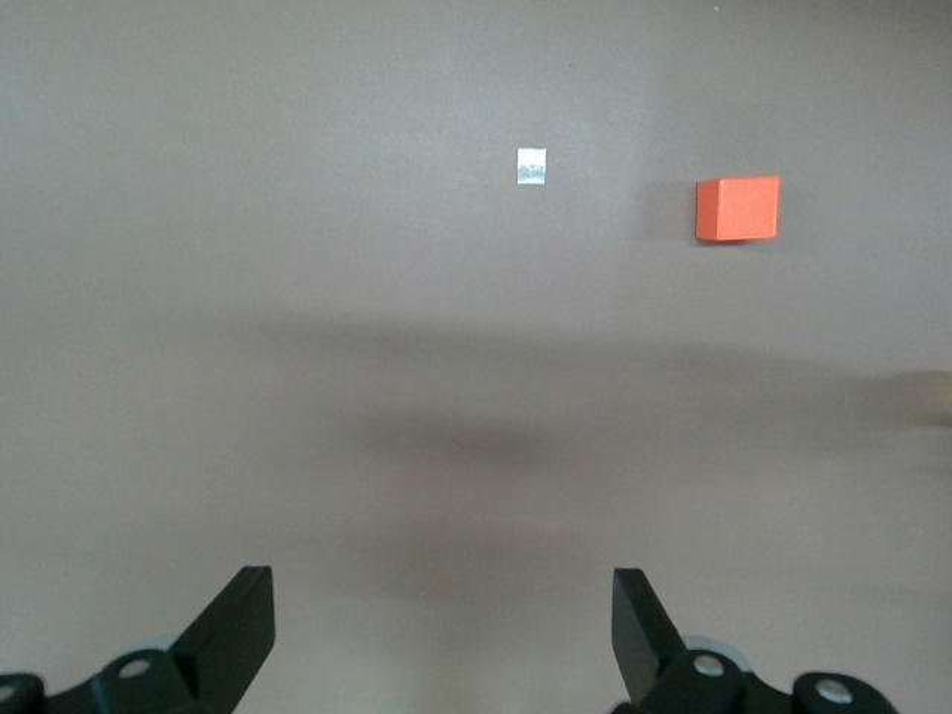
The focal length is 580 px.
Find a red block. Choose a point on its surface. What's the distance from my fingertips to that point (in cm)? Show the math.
Where the fingertips would meet: at (444, 581), depth ≈ 16.4 cm
Red block: at (738, 207), depth ≈ 46.1 cm
Ahead = object depth - fingertip depth = 46.1 - 16.4 = 29.7 cm
Right of the fingertips ≈ 21.8 cm
Down from the fingertips ≈ -18.8 cm
Straight-line distance = √(ahead² + right² + down²) = √(29.7² + 21.8² + (-18.8)²) = 41.4 cm
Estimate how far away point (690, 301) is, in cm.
52.8
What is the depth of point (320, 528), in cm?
58.0
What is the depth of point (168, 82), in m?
0.476
